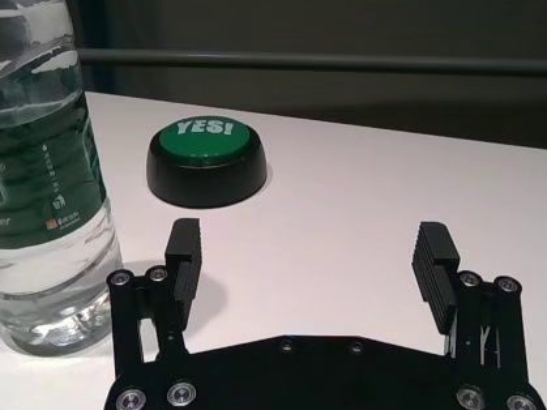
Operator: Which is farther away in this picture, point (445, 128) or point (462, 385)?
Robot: Point (445, 128)
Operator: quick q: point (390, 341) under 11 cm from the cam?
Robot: No
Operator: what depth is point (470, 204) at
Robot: 36.1 cm
